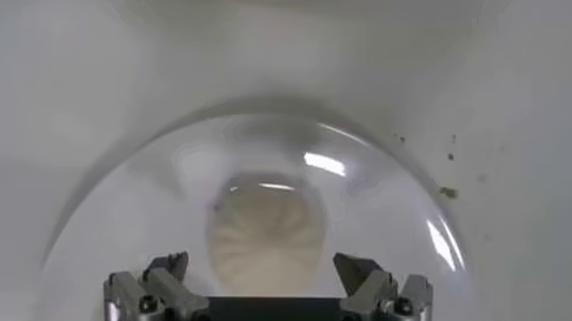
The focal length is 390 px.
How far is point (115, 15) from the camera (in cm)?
30.1
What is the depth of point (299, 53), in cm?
31.5
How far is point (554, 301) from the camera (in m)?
0.32
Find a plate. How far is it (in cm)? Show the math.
Pixel: (158, 207)
Opposite edges: (51, 249), (459, 248)
Apparent span = sqrt((459 - 51)**2 + (249 - 248)**2) = 408 px
True span ~ 30.7 cm
Depth = focal length * true span / apparent span = 390 * 30.7 / 408 = 29.3 cm
